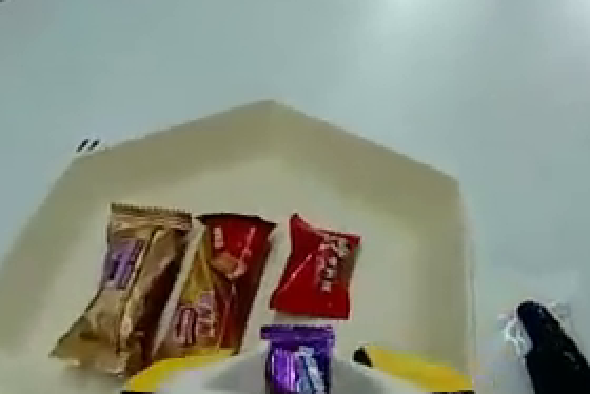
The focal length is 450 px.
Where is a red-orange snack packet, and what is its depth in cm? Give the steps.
Position in the image: (312, 291)
Endpoints: (288, 263), (349, 278)
Size in pixels = √((349 − 288)² + (278 − 263)²) = 63 px
Physical size ≈ 2.5 cm
Depth = focal length × physical size ÷ size in pixels = 450 × 2.5 ÷ 63 = 17.9 cm
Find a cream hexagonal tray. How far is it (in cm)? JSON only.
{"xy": [270, 161], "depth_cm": 23.0}
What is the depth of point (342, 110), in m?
0.28
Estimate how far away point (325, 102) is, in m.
0.29
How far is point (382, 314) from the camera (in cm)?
16.3
